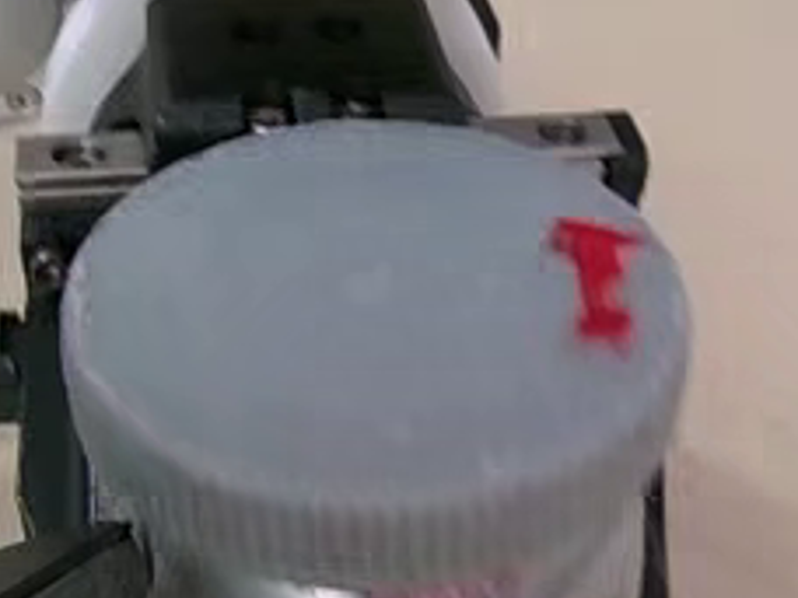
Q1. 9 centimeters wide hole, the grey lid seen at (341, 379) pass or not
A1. Yes.

